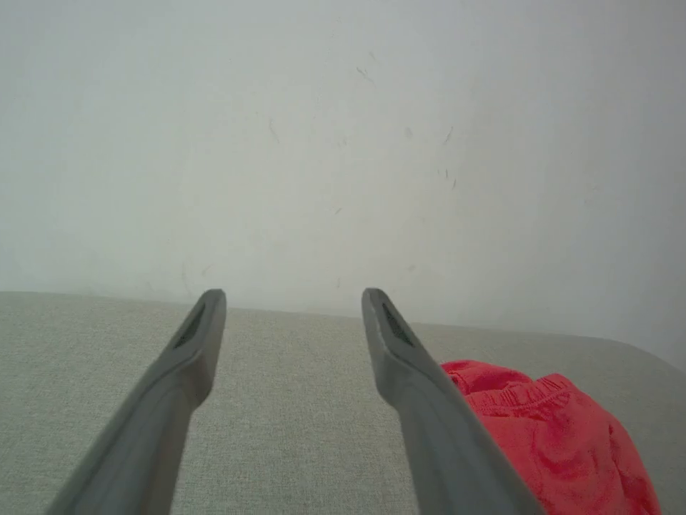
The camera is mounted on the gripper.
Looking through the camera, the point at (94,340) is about 33.7 cm away.
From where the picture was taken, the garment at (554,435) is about 25.6 cm away.
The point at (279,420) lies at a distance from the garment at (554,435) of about 20.2 cm.
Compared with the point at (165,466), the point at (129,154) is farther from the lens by 40.3 cm.
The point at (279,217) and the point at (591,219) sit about 55.5 cm from each other.
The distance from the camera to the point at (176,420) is 6.5 cm.
